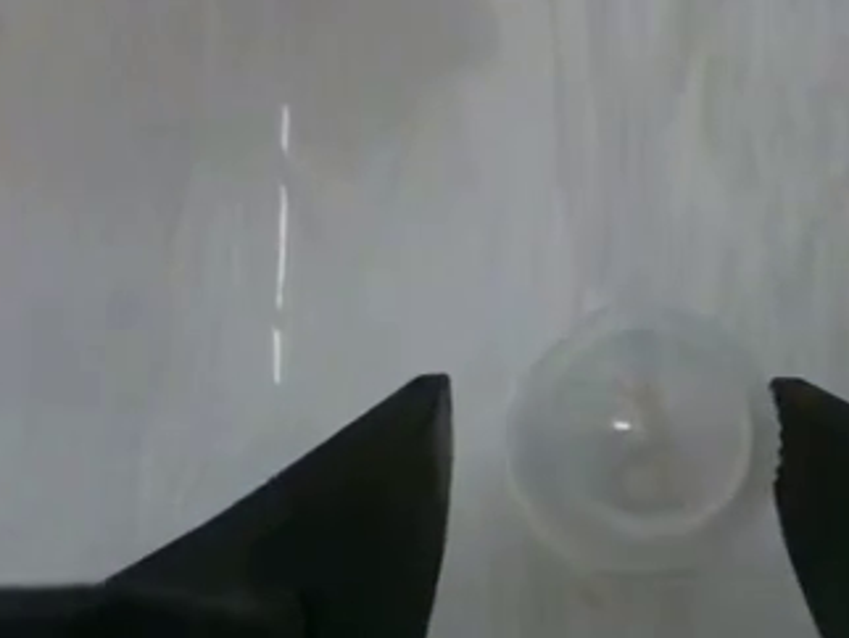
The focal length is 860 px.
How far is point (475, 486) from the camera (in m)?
0.18
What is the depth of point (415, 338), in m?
0.18
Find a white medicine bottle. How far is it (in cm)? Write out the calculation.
Position in the image: (634, 446)
Endpoints: (539, 539), (731, 340)
Size in the image = sqrt((731 - 539)**2 + (539 - 340)**2) = 277 px
Real size ~ 6.0 cm
Depth = focal length * real size / size in the image = 860 * 6.0 / 277 = 18.6 cm
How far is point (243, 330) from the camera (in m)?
0.18
